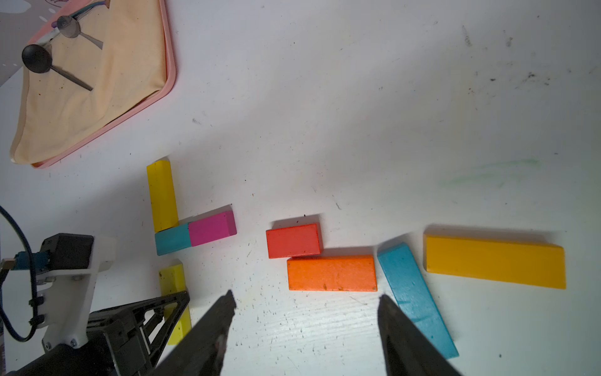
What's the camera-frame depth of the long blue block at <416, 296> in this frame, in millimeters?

It's about 188mm away.

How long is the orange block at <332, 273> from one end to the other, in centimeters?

8.8cm or so.

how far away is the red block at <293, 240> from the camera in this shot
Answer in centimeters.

Close to 22.5cm.

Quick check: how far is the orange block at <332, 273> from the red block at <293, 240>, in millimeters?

roughly 50mm

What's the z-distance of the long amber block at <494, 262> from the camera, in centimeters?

Depth: 17.0cm.

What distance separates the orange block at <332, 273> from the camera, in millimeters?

The orange block at <332, 273> sits about 211mm away.

